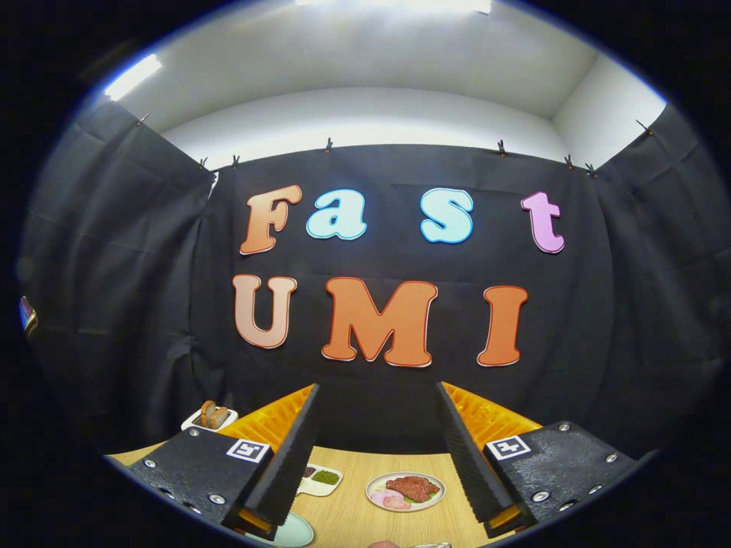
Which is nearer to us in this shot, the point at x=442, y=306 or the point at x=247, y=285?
Closer: the point at x=442, y=306
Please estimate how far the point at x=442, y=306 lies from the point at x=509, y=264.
That's roughly 11.5 inches.
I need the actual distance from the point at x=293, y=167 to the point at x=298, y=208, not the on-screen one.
Estimated: 10.4 inches.
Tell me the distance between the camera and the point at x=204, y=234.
It's about 39.1 inches away.
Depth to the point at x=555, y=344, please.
Maybe 26.2 inches.
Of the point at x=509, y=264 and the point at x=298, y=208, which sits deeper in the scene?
The point at x=298, y=208, it's more distant.
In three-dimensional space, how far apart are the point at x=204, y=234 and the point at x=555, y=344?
Close to 61.3 inches.
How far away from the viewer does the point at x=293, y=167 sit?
Approximately 39.3 inches.
